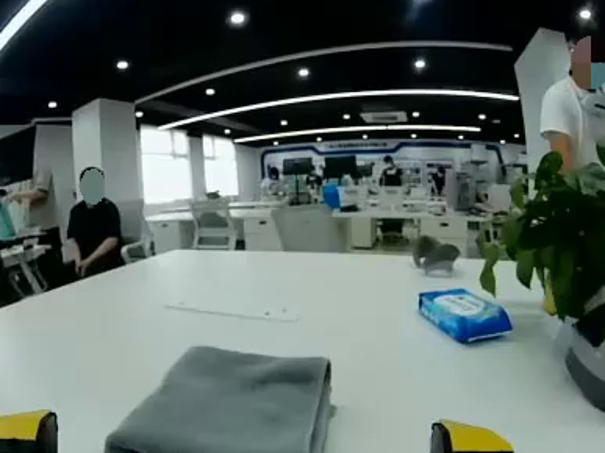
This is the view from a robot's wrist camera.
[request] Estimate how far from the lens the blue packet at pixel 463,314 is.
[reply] 46.9 centimeters
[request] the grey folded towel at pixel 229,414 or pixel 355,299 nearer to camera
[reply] the grey folded towel at pixel 229,414
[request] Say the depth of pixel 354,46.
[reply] 357.7 centimeters
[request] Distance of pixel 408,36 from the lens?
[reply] 335.3 centimeters
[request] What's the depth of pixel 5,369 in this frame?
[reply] 31.2 centimeters
